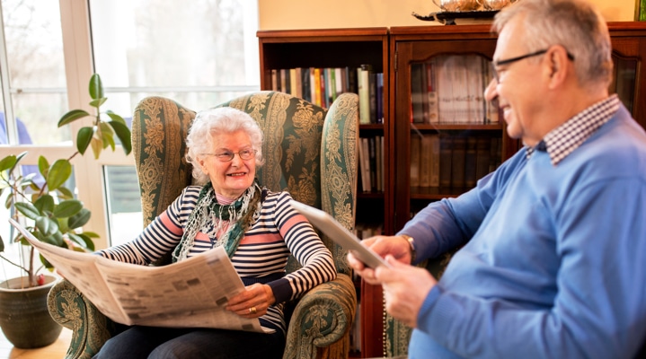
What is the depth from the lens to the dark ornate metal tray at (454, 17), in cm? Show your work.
Edge pixels: (411, 13), (498, 12)
Physical span across the view ≈ 31.4 cm
Span in pixels = √((498 − 411)² + (13 − 12)²) = 87 px
Focal length ≈ 620 px
Depth = focal length × physical span / span in pixels = 620 × 31.4 / 87 = 223.8 cm
